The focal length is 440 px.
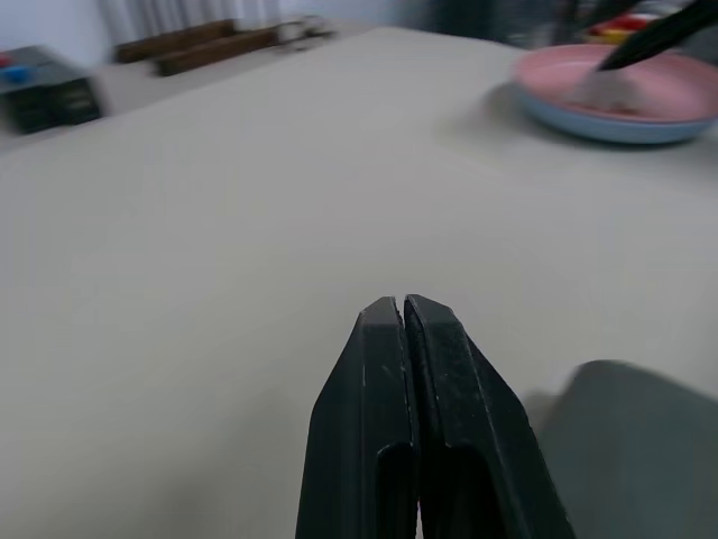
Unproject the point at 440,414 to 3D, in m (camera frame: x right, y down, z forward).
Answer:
(0.011, 0.020, 0.061)

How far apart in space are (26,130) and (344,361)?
0.479 metres

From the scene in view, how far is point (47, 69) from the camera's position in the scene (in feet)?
1.425

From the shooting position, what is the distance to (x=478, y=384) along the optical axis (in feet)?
0.218

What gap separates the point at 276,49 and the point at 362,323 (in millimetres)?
634

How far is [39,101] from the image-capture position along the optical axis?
1.316 ft

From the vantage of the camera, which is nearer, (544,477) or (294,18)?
(544,477)

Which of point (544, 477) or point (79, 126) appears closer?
point (544, 477)

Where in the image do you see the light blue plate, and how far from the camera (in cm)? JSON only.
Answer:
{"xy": [606, 126], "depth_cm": 33.6}

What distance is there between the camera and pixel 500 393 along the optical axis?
0.217 ft

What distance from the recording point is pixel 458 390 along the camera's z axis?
65 mm

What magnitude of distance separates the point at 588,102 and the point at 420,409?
1.338ft

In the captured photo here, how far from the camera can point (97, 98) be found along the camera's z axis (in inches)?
16.91

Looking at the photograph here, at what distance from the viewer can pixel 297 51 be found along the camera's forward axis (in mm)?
603

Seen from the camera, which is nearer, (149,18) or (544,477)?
(544,477)

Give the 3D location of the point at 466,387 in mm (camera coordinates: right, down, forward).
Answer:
(16, 17, 65)

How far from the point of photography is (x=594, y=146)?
1.152 ft

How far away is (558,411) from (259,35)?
0.647 metres
